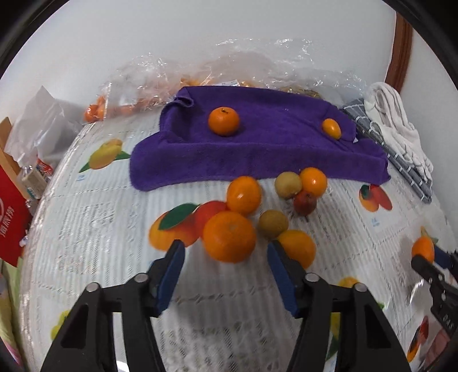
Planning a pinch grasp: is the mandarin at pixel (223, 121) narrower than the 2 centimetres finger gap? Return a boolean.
false
